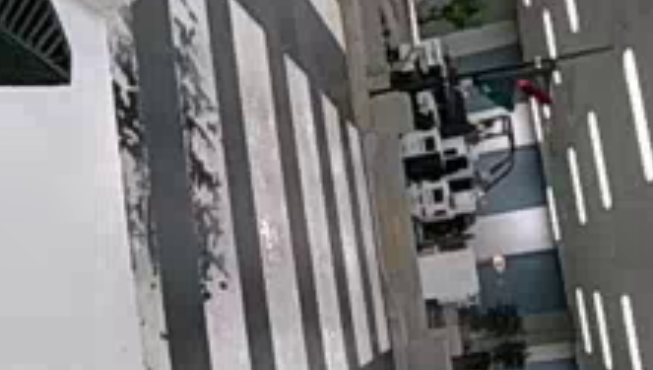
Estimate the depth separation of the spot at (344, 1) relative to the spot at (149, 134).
4.57 m
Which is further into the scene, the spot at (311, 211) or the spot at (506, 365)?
the spot at (506, 365)
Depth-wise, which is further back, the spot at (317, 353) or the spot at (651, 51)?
the spot at (651, 51)
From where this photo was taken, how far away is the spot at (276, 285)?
3.43 m
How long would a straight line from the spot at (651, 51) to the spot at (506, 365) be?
6.82 m
